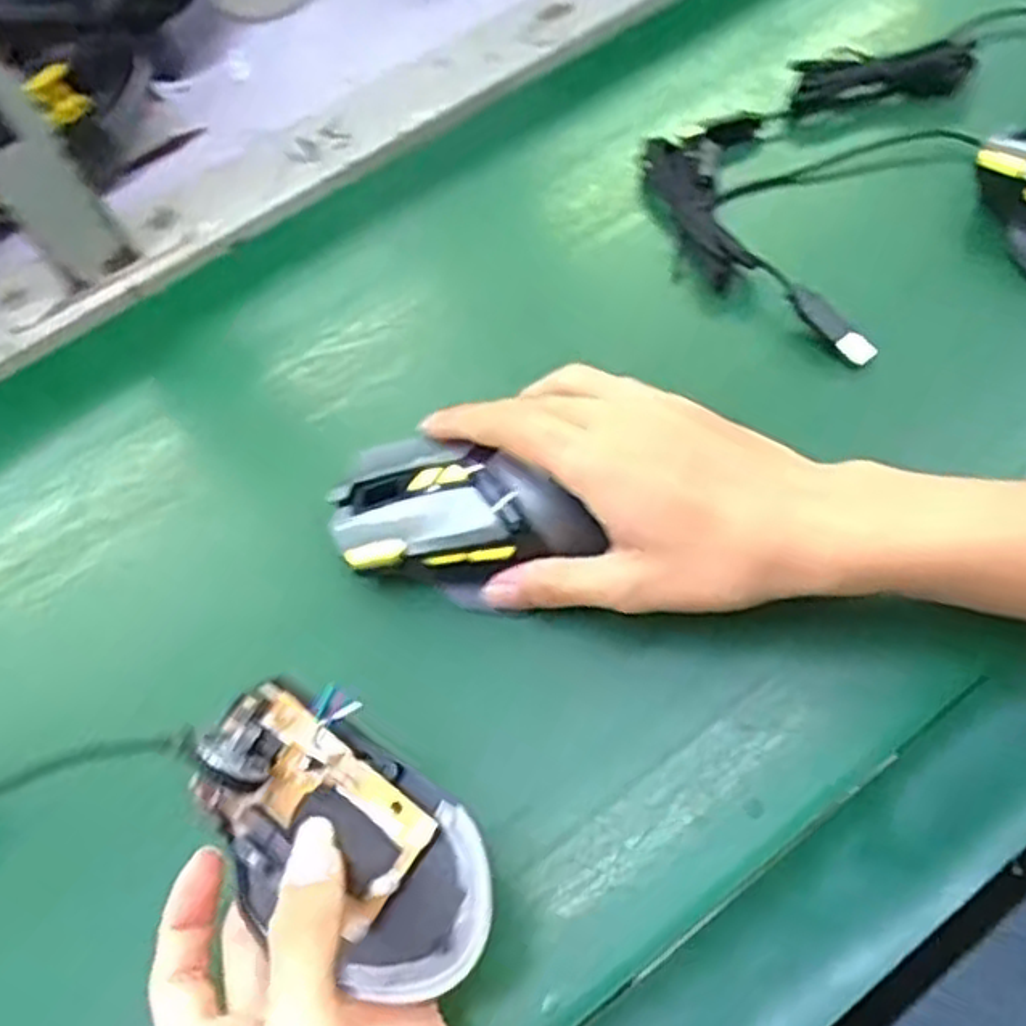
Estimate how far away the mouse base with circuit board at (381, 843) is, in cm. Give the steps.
Opposite edges: (211, 728), (464, 980)
Real span ≈ 10.9 cm
Span in the image = √((464 − 211)² + (980 − 728)²) = 357 px
Focal length ≈ 940 px
Depth = focal length × real span ÷ span in the image = 940 × 10.9 ÷ 357 = 28.7 cm
